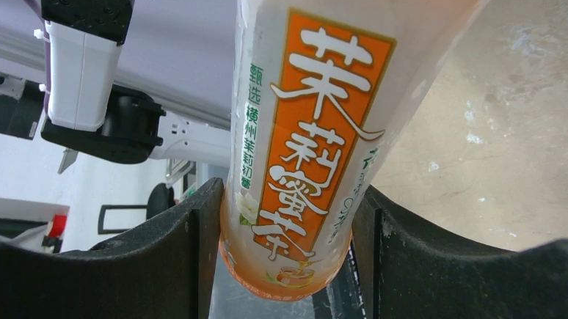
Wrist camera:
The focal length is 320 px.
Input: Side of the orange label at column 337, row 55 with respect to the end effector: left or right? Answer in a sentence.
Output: To grasp the orange label at column 337, row 55, the jaws have to slide right.
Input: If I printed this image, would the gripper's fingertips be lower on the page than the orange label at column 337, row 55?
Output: Yes.
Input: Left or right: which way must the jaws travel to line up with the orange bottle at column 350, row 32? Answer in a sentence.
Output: The lateral correction needed for the orange bottle at column 350, row 32 is to the right.
